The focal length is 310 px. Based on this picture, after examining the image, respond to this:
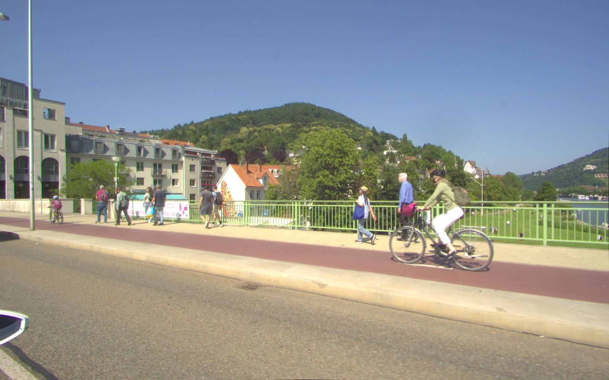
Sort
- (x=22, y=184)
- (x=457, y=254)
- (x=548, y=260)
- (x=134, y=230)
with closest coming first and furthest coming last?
(x=457, y=254), (x=548, y=260), (x=134, y=230), (x=22, y=184)

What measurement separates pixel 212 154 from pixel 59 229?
54771 millimetres

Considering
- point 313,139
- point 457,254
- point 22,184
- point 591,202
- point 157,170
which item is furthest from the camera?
point 157,170

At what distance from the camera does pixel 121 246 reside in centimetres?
851

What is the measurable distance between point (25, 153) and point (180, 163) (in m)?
22.5

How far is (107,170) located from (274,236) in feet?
141

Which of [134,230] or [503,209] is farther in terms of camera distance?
[134,230]

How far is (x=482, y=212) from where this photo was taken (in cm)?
819

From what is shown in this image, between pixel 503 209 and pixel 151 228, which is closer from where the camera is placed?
pixel 503 209

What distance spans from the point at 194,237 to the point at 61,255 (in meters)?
3.38

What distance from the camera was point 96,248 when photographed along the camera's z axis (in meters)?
8.77

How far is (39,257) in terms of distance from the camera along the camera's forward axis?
7.98 metres

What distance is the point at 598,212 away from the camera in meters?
6.94

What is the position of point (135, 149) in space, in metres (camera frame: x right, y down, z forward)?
(-29.63, -7.81, 54.56)

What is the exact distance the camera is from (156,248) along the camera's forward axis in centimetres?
807

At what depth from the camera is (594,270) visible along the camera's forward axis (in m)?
5.33

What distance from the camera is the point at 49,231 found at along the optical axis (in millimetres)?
12195

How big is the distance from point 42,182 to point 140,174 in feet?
45.1

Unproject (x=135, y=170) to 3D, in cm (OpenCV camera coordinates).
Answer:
(-2941, -419, 5414)

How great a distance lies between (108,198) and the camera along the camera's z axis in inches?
598

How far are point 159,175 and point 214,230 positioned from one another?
168 feet

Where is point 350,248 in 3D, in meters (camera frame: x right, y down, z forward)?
(1.13, 1.26, 7.71)
